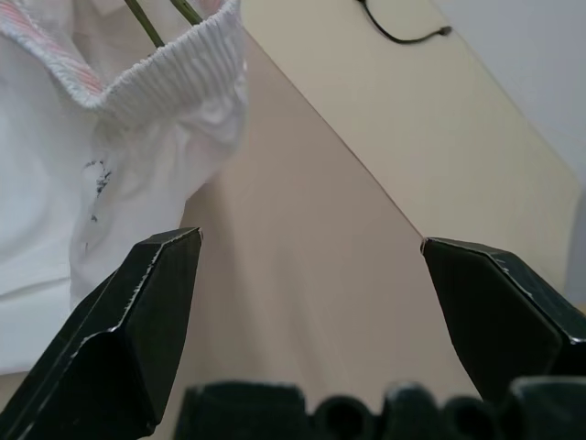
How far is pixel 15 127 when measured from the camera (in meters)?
0.228

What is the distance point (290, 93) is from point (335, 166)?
0.091m

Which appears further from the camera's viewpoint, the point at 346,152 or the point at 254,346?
the point at 346,152

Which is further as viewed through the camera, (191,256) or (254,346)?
(254,346)

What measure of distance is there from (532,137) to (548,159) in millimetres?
49

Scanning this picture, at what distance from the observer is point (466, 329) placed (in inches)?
3.09

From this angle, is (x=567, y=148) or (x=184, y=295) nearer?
(x=184, y=295)

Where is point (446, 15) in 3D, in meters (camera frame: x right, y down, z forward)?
(0.254, -0.327, 0.574)

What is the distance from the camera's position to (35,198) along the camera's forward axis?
0.708ft

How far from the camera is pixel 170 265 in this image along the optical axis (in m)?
0.075

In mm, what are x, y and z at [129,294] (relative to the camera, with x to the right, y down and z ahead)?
(-27, 13, 62)

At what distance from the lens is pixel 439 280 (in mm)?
92

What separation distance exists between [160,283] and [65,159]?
0.694 feet

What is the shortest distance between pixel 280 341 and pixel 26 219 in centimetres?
18.2

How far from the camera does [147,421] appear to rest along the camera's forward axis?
0.220ft

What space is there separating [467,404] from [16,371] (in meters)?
0.219

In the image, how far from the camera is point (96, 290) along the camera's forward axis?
2.56 inches

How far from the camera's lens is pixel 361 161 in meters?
0.398

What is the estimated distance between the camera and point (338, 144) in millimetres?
391

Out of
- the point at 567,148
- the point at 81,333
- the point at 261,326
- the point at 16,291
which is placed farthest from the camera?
the point at 567,148

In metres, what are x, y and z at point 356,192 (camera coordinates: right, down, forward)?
(0.071, -0.027, 0.374)

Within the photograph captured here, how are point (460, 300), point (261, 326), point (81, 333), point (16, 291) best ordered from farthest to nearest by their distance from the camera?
1. point (261, 326)
2. point (16, 291)
3. point (460, 300)
4. point (81, 333)
